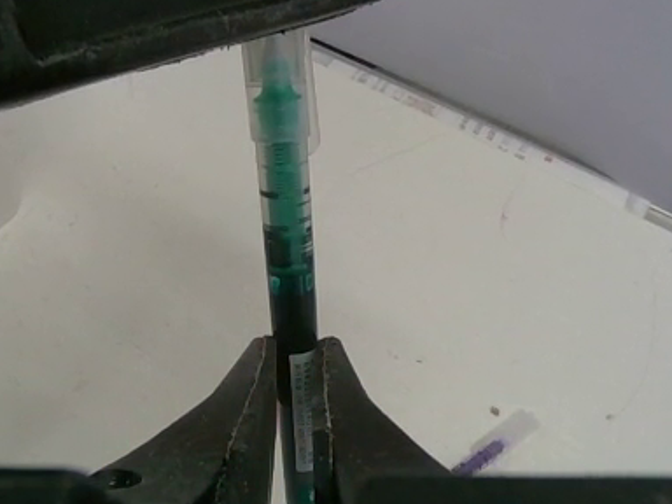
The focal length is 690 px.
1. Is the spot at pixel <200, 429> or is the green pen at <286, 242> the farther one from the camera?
That's the green pen at <286, 242>.
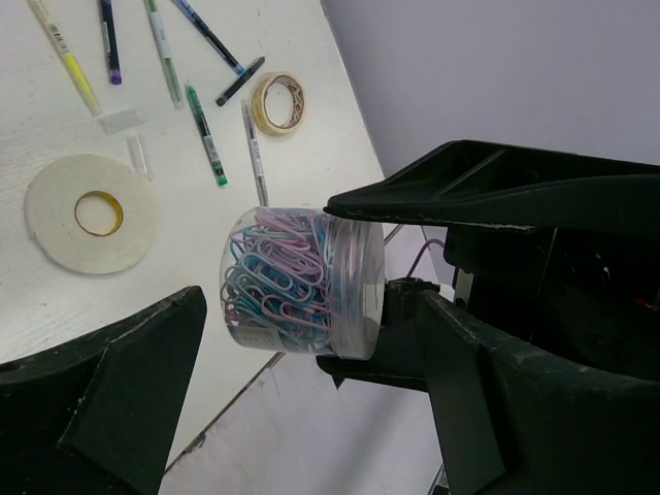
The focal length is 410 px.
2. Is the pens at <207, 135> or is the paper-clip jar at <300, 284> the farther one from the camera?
That's the pens.
